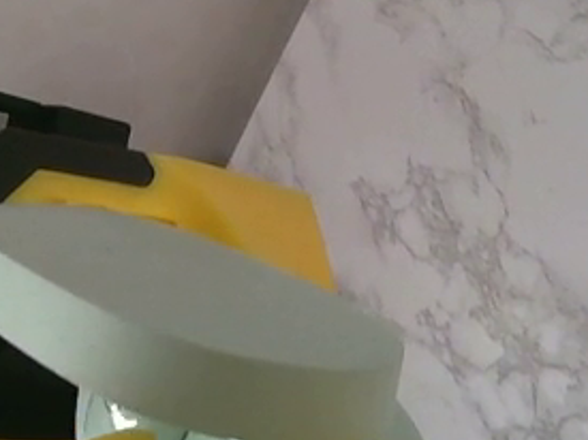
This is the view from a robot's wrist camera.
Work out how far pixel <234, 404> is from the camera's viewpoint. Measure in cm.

Roughly 7.6 cm.

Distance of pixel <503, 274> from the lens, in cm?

Roughly 48.6 cm.

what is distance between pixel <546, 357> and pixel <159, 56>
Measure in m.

Roughly 0.427 m.

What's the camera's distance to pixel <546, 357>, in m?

Roughly 0.454 m.

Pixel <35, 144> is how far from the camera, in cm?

Roughly 14.8 cm.

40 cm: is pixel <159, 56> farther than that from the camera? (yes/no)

Yes.

